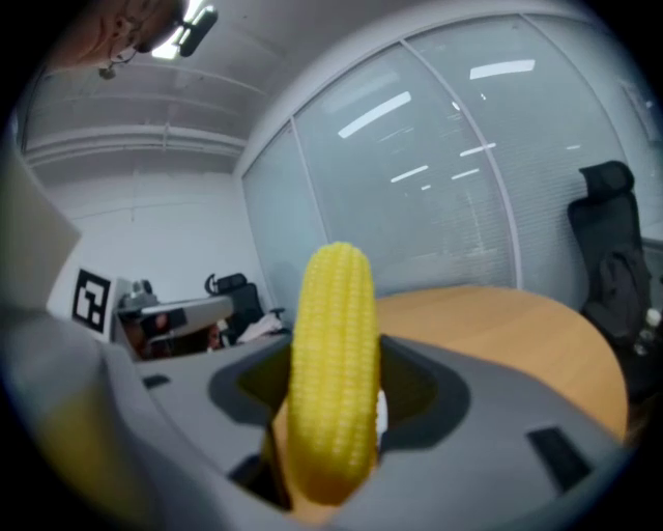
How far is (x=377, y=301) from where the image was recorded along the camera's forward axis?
0.88 metres

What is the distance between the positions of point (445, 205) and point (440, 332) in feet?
1.96

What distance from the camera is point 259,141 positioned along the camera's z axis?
1403mm

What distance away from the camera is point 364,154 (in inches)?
32.83

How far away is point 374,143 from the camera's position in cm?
78.0

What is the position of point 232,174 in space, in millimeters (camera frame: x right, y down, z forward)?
(-1494, -1293, 1898)

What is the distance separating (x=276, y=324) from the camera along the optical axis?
149.1 cm

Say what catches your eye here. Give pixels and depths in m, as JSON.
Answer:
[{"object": "corn cob", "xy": [334, 362], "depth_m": 0.081}]

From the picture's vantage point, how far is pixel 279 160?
1277 mm

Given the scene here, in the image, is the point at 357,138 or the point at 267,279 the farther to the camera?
the point at 267,279

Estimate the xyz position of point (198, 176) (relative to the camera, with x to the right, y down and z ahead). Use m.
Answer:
(-1.810, -1.143, 1.545)

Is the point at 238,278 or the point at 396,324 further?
the point at 238,278

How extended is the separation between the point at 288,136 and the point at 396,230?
1.26 meters

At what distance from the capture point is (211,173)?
1.68 metres

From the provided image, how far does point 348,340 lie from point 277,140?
5.829ft

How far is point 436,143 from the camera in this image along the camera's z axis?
592 mm

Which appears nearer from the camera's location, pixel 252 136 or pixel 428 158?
pixel 428 158

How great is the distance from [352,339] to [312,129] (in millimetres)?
1435
